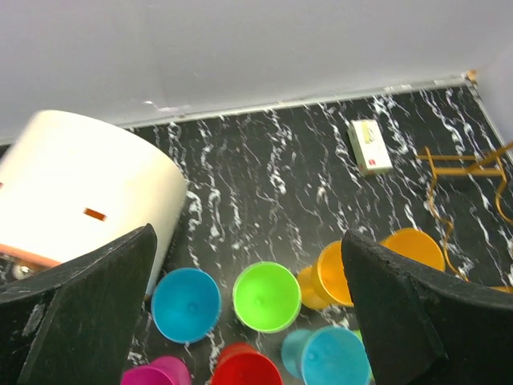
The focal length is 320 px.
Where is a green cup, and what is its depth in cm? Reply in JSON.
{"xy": [266, 289], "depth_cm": 44.8}
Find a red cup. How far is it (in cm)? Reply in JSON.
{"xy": [241, 365], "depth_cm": 40.1}
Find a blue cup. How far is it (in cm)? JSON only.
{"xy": [186, 301], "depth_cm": 46.4}
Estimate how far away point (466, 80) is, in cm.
79.7
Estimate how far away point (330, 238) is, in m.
0.593
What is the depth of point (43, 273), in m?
0.090
